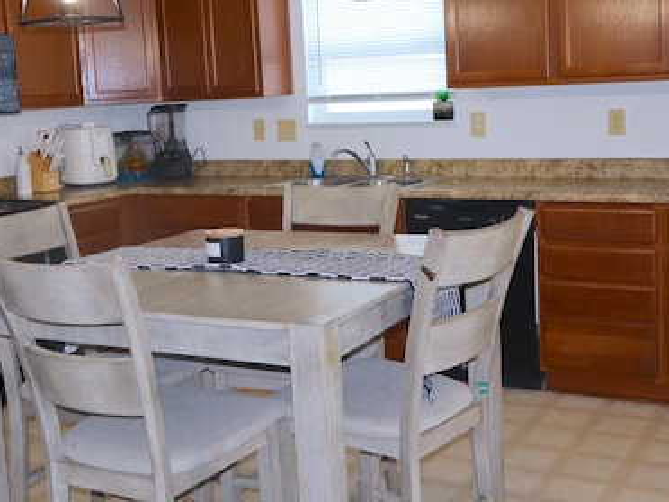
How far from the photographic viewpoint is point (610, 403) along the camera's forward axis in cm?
383

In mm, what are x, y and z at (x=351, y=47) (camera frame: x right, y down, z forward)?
(90, -1072, 4859)

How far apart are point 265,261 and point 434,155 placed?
2190 mm

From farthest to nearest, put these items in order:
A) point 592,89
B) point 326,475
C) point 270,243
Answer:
point 592,89 → point 270,243 → point 326,475

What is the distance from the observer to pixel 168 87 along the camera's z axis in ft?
16.5

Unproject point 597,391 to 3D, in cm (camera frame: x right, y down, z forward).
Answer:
(110, 58, 390)

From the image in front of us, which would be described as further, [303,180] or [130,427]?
[303,180]

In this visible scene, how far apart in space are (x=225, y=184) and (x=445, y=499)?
2.25 meters

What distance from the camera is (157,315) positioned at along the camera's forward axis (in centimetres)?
207

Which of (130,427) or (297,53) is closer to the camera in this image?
(130,427)

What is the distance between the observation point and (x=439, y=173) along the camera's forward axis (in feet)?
15.3

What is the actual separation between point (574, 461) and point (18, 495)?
1849 mm

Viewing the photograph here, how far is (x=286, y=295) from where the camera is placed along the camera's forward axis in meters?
2.22

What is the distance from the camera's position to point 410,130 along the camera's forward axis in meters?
4.70

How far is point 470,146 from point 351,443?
2.58 meters

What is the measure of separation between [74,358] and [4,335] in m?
0.51

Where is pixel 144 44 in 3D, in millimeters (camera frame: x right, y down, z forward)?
(-1023, -1115, 4971)

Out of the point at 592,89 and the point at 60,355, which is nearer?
the point at 60,355

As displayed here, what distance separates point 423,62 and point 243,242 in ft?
7.26

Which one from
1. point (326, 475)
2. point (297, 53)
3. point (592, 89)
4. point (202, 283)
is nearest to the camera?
point (326, 475)

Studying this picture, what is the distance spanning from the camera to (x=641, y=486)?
121 inches

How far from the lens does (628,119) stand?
416cm

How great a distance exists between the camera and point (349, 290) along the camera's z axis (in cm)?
225
